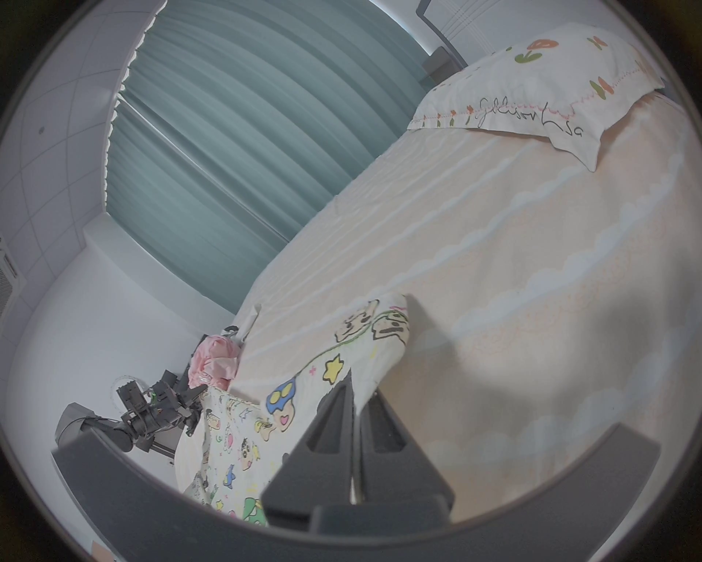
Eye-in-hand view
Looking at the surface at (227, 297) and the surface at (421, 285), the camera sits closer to the surface at (421, 285).
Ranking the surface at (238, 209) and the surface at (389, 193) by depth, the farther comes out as the surface at (238, 209).
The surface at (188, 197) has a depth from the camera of 4.2 ft.
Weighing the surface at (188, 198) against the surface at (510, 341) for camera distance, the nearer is the surface at (510, 341).
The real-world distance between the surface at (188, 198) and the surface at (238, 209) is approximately 1.8 ft.
